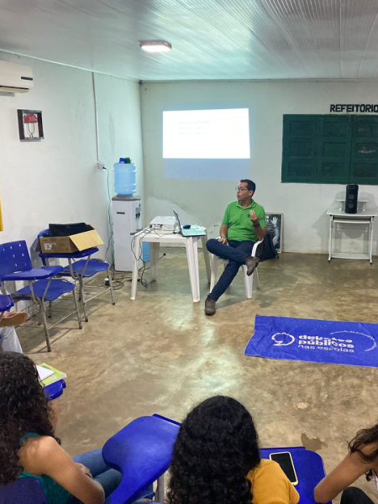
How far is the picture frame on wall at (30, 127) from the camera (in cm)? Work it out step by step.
Endpoints: (30, 110), (30, 141)
Actual size ≈ 29.8 cm
Size in pixels = 141 - 110 = 31 px
Focal length ≈ 480 px
Distance from the camera = focal length * actual size / size in pixels = 480 * 29.8 / 31 = 461.4 cm
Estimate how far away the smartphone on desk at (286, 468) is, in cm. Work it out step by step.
Endpoints: (269, 453), (298, 484)
Actual size ≈ 15.2 cm
Size in pixels = sqrt((298 - 269)^2 + (484 - 453)^2) = 42 px
Distance from the camera = focal length * actual size / size in pixels = 480 * 15.2 / 42 = 173.7 cm
